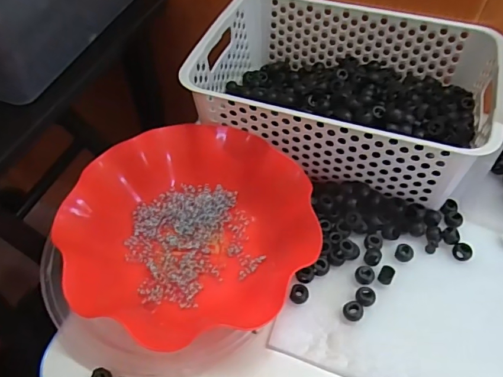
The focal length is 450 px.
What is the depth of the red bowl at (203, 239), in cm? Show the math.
Edge pixels: (51, 237), (322, 237)
Physical span ~ 25.9 cm
Apparent span = 322 - 51 = 271 px
Depth = focal length * physical span / apparent span = 450 * 25.9 / 271 = 43.0 cm
